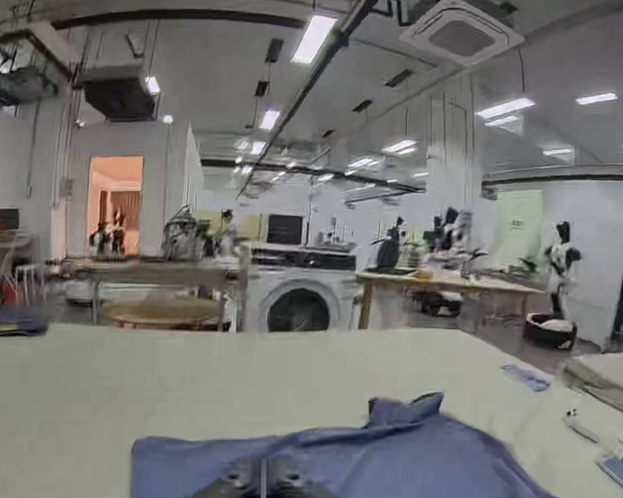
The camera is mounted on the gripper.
camera to the surface at (12, 106) distance pls
Roughly is fine.
Answer:
About 4.1 meters.
What's the depth to the surface at (236, 289)? Roughly is fine.
Answer:
I'd say 1.8 meters.
Is the surface at (257, 246) more remote from the camera than the surface at (93, 172)? Yes or no?
Answer:
no
I'd like the distance from the camera to the surface at (148, 112). Roughly is fine.
Answer:
About 5.6 meters from the camera.
